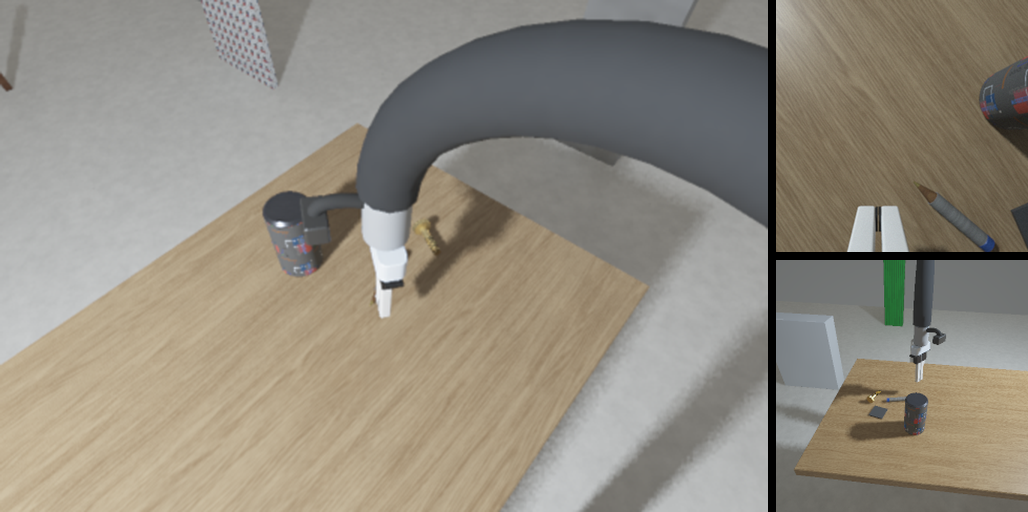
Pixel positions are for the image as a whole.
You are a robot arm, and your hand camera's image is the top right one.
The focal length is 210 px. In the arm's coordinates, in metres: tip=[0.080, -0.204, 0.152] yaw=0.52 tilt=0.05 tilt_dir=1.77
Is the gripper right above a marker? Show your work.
Marker: at (957, 218)
Spot straight below the gripper: (877, 192)
Gap right in the picture ≈ 0.080 m
Gap up in the picture ≈ -0.023 m
Picture right, in the arm's axes = (cos(yaw), sin(yaw)) = (cos(0.52), sin(0.52)) = (0.868, 0.497)
Picture up, in the arm's axes = (-sin(yaw), cos(yaw)) = (-0.497, 0.868)
Move = gap right × picture right + gap up × picture up = 0.080 × (0.868, 0.497) + (-0.023) × (-0.497, 0.868) = (0.081, 0.020) m
New position = tip + move = (0.080, -0.204) + (0.081, 0.020) = (0.161, -0.184) m
Length of the move = √(0.081² + 0.020²) = 0.083 m
Lined up (within 0.02 m)? 0.083 ≥ 0.02, so no
